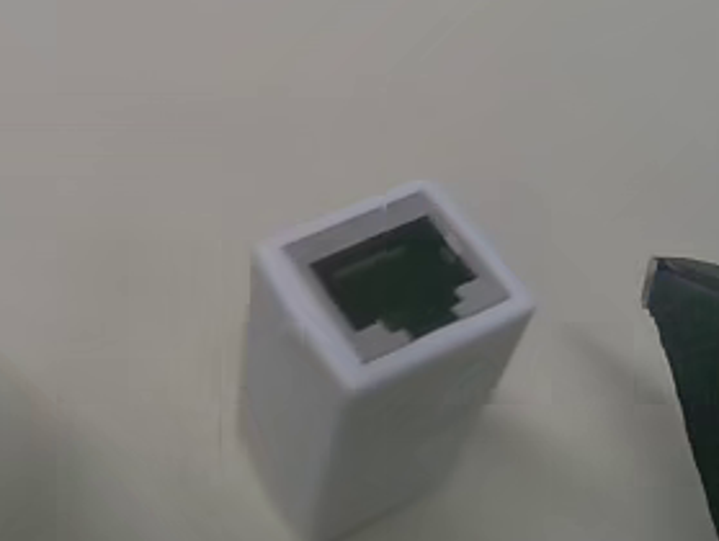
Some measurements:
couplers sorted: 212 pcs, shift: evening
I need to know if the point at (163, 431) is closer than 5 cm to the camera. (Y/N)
N
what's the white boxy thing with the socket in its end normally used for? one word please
connecting
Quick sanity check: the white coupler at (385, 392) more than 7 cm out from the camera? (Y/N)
Y
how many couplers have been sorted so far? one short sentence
212 pcs have been sorted so far.
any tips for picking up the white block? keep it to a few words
grip its flat sides gently
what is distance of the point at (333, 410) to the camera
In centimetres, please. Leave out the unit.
9.1
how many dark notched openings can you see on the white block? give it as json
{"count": 1}
